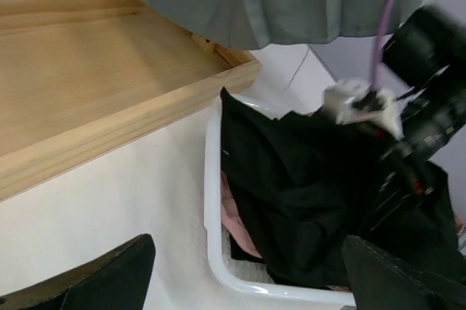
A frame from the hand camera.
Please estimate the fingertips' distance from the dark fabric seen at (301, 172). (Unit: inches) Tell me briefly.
That's about 9.7 inches.

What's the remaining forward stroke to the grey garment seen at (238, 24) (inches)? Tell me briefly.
Roughly 12.9 inches.

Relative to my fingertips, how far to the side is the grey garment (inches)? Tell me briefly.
I'd say 0.8 inches to the left.

